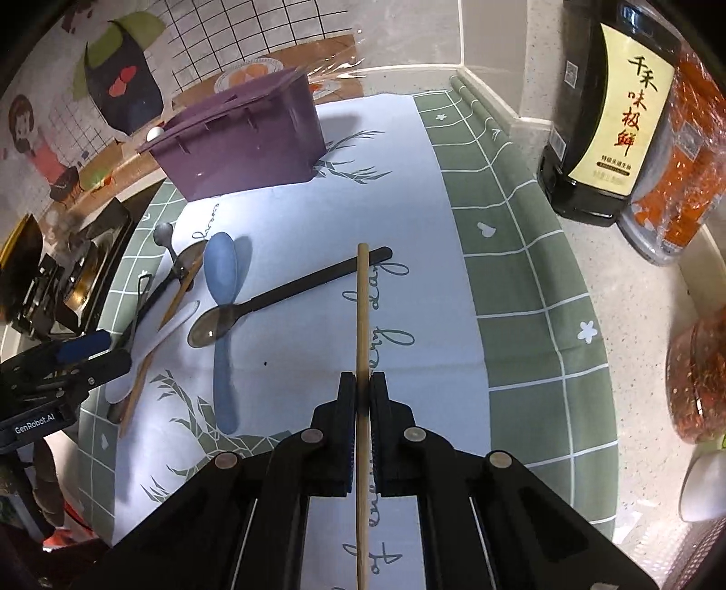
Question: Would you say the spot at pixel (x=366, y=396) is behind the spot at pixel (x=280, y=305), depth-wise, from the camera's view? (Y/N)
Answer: N.

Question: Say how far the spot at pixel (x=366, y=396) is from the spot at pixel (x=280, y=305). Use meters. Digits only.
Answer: 0.107

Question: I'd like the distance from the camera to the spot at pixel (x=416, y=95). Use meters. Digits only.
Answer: 0.309

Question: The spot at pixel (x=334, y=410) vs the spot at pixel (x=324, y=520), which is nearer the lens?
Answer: spot at pixel (x=334, y=410)

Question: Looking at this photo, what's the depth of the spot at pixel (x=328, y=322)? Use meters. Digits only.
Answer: 0.178

